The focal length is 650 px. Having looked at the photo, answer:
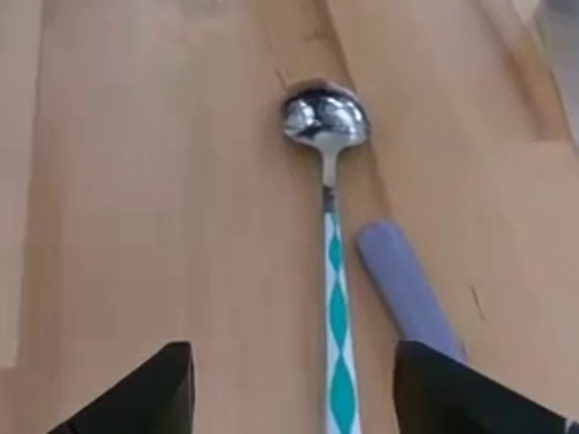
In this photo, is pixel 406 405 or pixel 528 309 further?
pixel 528 309

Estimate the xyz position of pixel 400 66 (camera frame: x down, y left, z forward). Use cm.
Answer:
(-6.9, -5.0, 30.4)

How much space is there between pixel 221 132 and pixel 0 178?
91mm

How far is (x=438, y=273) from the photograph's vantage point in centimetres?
23.9

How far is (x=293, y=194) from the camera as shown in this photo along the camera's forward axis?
255 millimetres

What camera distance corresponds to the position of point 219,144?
0.267 metres

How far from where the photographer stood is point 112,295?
22.1 cm

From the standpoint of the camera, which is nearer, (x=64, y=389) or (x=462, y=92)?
(x=64, y=389)

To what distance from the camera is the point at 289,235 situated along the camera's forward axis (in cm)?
24.3

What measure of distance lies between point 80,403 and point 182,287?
0.052m

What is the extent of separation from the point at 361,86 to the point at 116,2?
0.127m

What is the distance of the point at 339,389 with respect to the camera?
0.669 ft

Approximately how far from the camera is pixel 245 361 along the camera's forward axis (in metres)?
0.211

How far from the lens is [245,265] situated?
0.234 meters

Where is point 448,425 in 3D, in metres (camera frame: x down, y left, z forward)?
(0.028, -0.021, 0.086)

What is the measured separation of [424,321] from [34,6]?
0.775 ft

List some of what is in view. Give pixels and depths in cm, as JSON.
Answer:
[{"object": "teal-and-white patterned handle", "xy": [335, 341], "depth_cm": 21.4}]

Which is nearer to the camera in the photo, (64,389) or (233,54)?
(64,389)
